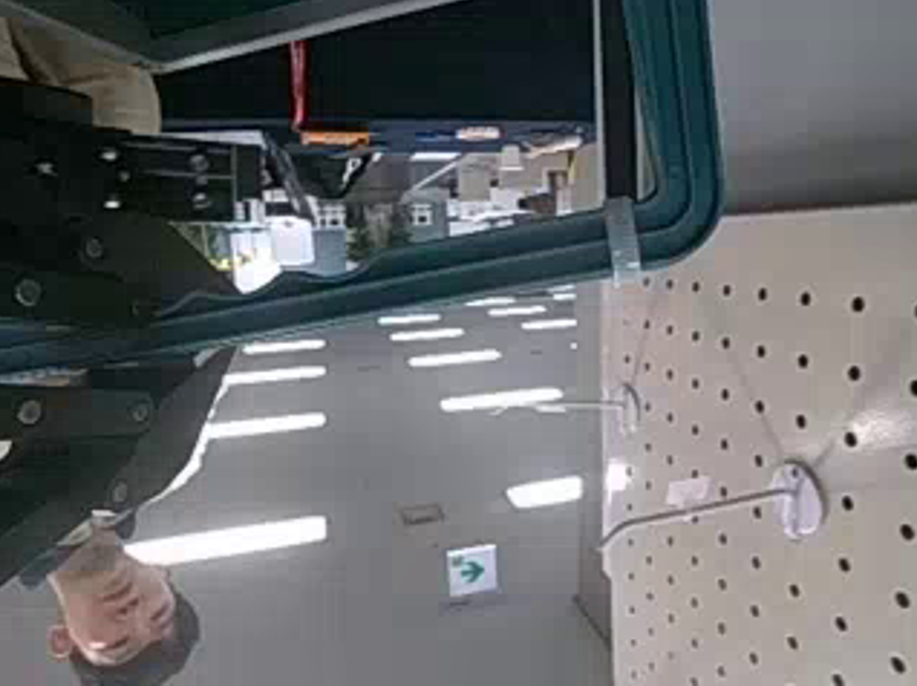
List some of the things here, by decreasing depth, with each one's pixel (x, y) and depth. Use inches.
1. metal pegboard hook: [624, 402], 18.2 in
2. metal pegboard hook: [794, 488], 11.6 in

